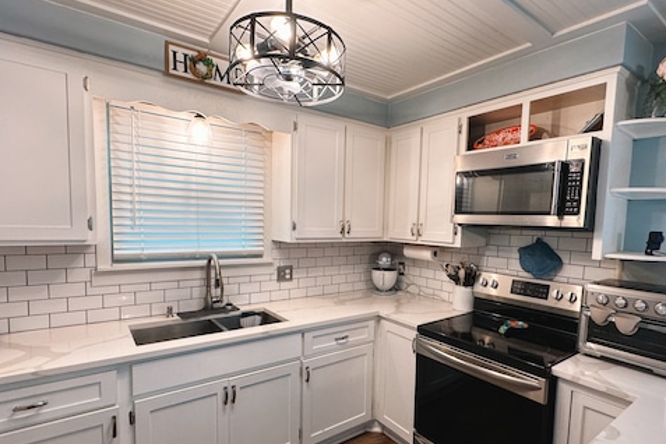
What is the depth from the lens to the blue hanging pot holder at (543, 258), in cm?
221.1
